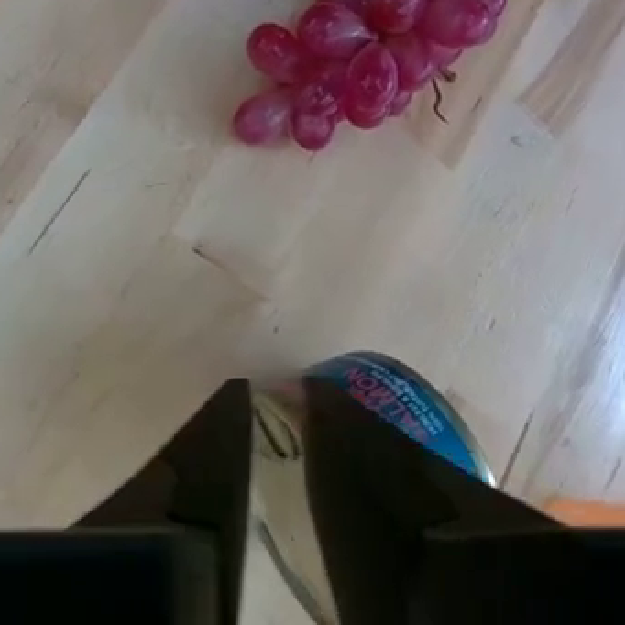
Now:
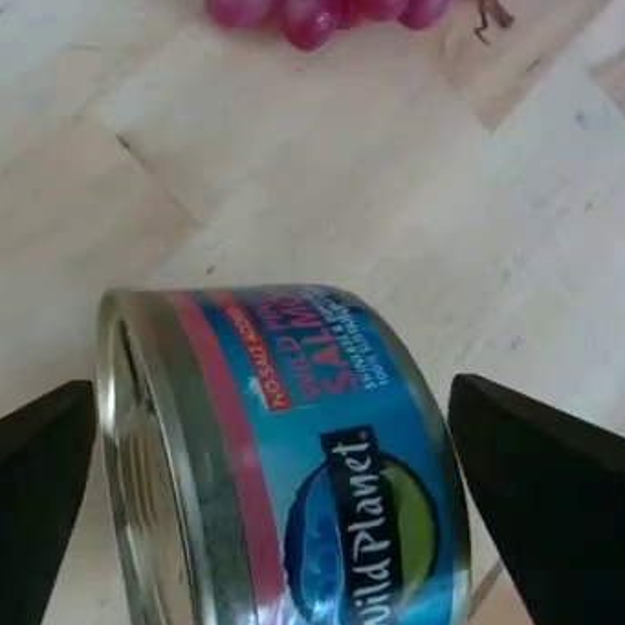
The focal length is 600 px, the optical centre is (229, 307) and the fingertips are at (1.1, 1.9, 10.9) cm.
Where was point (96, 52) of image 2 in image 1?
[164, 186]
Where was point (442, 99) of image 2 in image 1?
[414, 154]
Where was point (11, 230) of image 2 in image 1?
[138, 335]
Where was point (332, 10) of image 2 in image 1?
[331, 123]
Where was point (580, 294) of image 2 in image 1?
[532, 274]
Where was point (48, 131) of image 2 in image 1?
[145, 254]
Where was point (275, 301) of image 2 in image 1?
[362, 386]
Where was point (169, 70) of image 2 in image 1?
[216, 186]
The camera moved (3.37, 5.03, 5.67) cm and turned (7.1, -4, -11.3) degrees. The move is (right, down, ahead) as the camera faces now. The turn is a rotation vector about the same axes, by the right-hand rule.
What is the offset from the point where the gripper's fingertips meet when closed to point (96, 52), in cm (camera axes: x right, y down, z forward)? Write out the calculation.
Match in image 1: (164, 186)
Lens distortion: small
With the camera's turn undone = (164, 186) rotated by (-7.1, 4, 11.3) degrees = (224, 256)
Parallax in y = 256 - 52 = 204 px
Pixels from centre = 256 - 307 = -51 px
Depth = (focal length × move down - pixels from centre × move ahead) / parallax = (600 × 5.03 - (-51) × 5.67) / 204 = (3018 - (-289.17)) / 204 = 3307.17 / 204 = 16.2 cm
Right of the camera = (x - centre x) × depth / focal length = (96 - 229) × 16.2 / 600 = -3.6 cm
Down from the camera = (y - centre y) × depth / focal length = (52 - 307) × 16.2 / 600 = -6.9 cm
From the fingertips = (right, down, depth) - fingertips = (-3.6, -6.9, 16.2) - (1.1, 1.9, 10.9) = (-4.7, -8.8, 5.3) cm
Would closing now pinch that exact spot? no
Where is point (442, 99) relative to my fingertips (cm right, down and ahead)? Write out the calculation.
Match in image 1: (414, 154)
Lens distortion: small
With the camera's turn undone = (414, 154) rotated by (-7.1, 4, 11.3) degrees = (476, 271)
Parallax in y = 271 - 99 = 172 px
Pixels from centre = 271 - 307 = -36 px
Depth = (focal length × move down - pixels from centre × move ahead) / parallax = (600 × 5.03 - (-36) × 5.67) / 172 = (3018 - (-204.12)) / 172 = 3222.12 / 172 = 18.7 cm
Right of the camera = (x - centre x) × depth / focal length = (442 - 229) × 18.7 / 600 = 6.6 cm
Down from the camera = (y - centre y) × depth / focal length = (99 - 307) × 18.7 / 600 = -6.5 cm
From the fingertips = (right, down, depth) - fingertips = (6.6, -6.5, 18.7) - (1.1, 1.9, 10.9) = (5.5, -8.4, 7.8) cm
Would closing now pinch that exact spot? no
